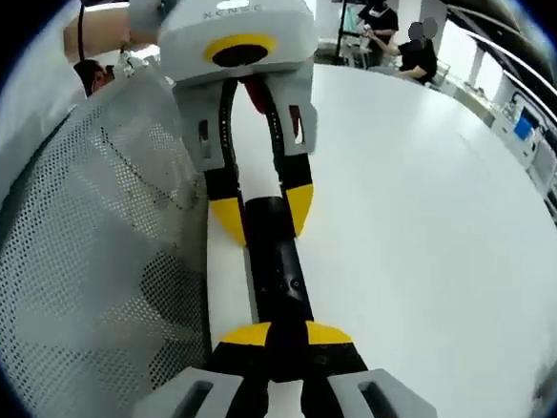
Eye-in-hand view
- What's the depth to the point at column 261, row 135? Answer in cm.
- Approximately 26.9 cm
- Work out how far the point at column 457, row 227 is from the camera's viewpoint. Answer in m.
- Approximately 0.171 m
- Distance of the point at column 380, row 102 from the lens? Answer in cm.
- Approximately 37.3 cm
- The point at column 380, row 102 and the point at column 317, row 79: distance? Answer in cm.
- Approximately 18.1 cm
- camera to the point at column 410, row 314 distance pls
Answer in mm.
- Approximately 121 mm
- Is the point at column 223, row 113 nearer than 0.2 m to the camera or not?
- Yes
